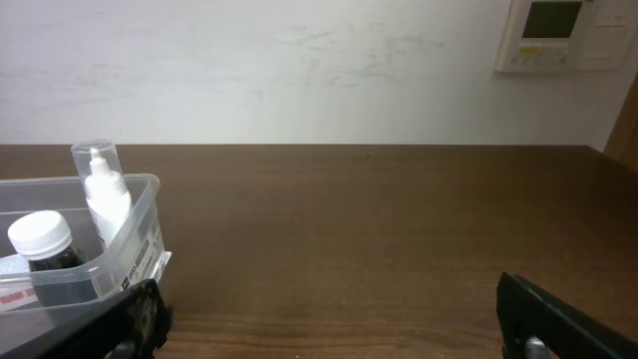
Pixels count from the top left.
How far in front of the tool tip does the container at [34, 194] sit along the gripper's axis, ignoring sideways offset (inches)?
approx. 7.7in
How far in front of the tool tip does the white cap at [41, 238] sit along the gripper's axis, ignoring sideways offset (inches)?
approx. 4.1in
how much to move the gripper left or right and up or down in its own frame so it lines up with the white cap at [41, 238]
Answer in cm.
left by 18.3cm, down by 5.4cm
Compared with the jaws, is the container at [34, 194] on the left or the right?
left
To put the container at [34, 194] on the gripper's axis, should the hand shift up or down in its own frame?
down
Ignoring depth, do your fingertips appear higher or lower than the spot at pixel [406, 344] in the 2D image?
higher
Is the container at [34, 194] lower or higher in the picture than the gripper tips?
higher
